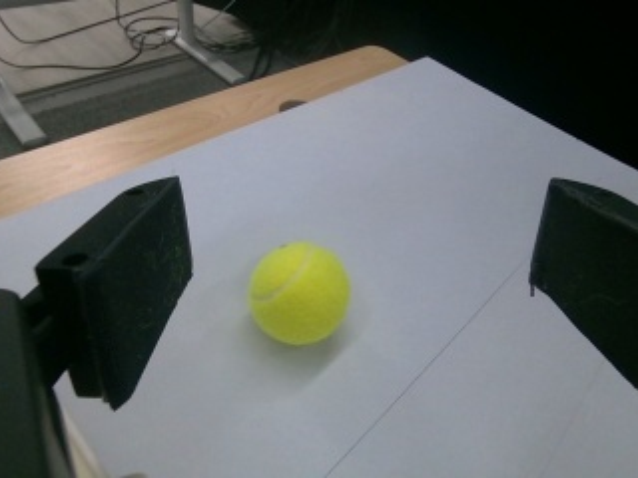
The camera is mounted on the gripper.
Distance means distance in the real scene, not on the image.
Q: Work out how far point (18, 190) is from point (327, 132). Answer in a sentence.
A: Point (327, 132) lies at a distance from point (18, 190) of about 0.298 m.
Q: Work out how far point (347, 319) is from point (379, 371). Answer in a sentence.
A: Point (379, 371) lies at a distance from point (347, 319) of about 0.044 m.
Q: Work out how far point (447, 347) is from point (445, 409). Answer in a sentence.
A: Point (445, 409) lies at a distance from point (447, 347) of about 0.047 m.
